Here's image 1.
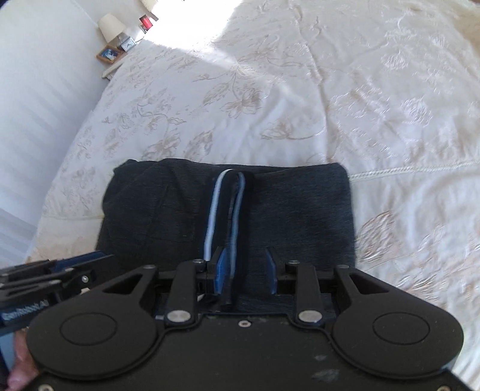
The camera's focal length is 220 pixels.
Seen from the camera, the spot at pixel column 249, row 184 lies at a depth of 25.6 cm.
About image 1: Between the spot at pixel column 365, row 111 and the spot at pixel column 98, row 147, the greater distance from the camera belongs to the spot at pixel column 98, row 147.
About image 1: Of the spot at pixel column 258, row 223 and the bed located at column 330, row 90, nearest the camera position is the spot at pixel column 258, row 223.
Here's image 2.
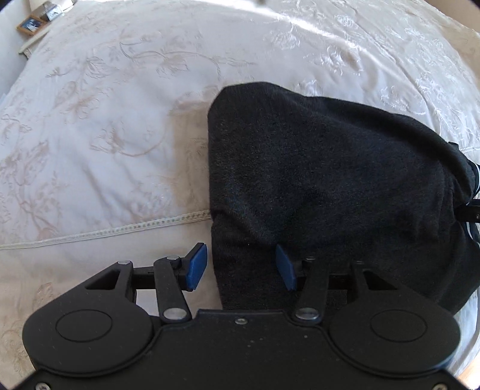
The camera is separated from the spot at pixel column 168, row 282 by 8.1 cm.
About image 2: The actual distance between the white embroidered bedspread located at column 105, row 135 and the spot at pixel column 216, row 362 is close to 23.7 cm.
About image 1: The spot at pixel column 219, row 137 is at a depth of 33.0 cm.
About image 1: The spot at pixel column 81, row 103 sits 125.6 cm from the camera.
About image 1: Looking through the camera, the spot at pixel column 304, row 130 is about 27.5 cm away.
